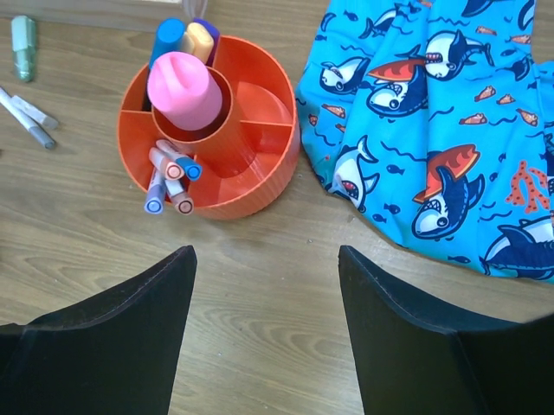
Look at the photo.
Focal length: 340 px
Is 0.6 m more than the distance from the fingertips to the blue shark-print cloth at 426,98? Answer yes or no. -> Yes.
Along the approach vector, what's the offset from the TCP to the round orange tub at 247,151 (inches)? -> Counting only the direction the gripper points, the round orange tub at 247,151 is ahead of the jaw tips by 6.1 in.
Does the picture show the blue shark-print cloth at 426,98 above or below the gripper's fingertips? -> The blue shark-print cloth at 426,98 appears above the gripper's fingertips in the picture.
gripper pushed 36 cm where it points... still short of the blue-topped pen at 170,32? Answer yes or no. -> No.
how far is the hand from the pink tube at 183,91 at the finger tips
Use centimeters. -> The distance separating the pink tube at 183,91 from the fingertips is 12.1 cm.
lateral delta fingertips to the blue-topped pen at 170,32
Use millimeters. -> The left/right displacement of the blue-topped pen at 170,32 relative to the tool tip is 66 mm to the left.
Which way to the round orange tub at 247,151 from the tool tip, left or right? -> For alignment with the round orange tub at 247,151, the direction of travel is left.
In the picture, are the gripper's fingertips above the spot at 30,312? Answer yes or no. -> Yes.
